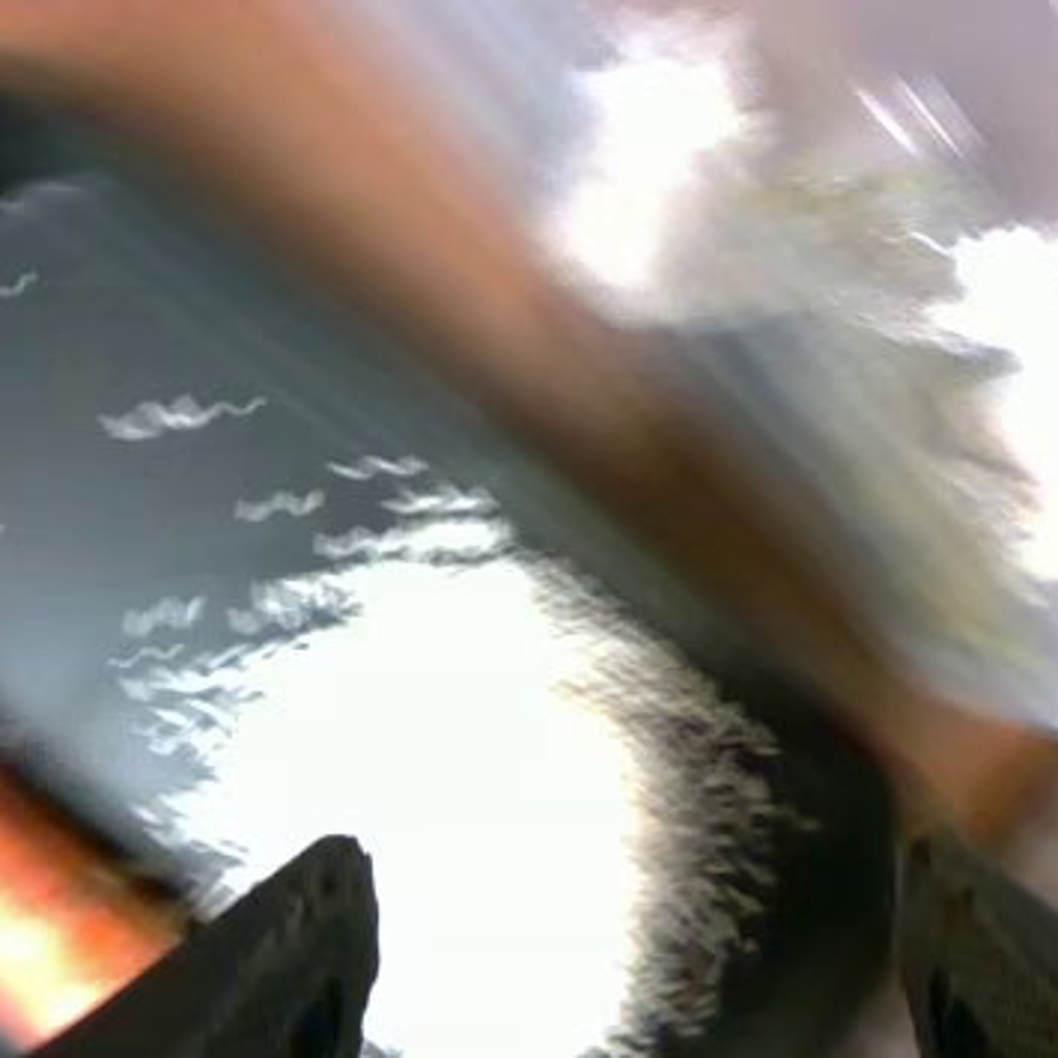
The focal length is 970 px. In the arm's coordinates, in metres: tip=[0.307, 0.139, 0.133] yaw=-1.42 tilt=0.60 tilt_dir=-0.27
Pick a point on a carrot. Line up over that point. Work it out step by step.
Carrot: at (40, 934)
Going straight down, the gripper lands at: (464, 724)
Gap right in the image ≈ -0.084 m
Gap up in the image ≈ -0.037 m
Image right, in the arm's axes = (cos(yaw), sin(yaw)) = (cos(-1.42), sin(-1.42)) = (0.150, -0.989)
Image up, in the arm's axes = (-sin(yaw), cos(yaw)) = (0.989, 0.150)
Move = gap right × image right + gap up × image up = -0.084 × (0.150, -0.989) + (-0.037) × (0.989, 0.150) = (-0.049, 0.078) m
Goal = tip + move = (0.307, 0.139) + (-0.049, 0.078) = (0.258, 0.217) m
Length of the move = √((-0.049)² + 0.078²) = 0.092 m
Lined up before the move (within 0.02 m)? 0.092 ≥ 0.02, so no
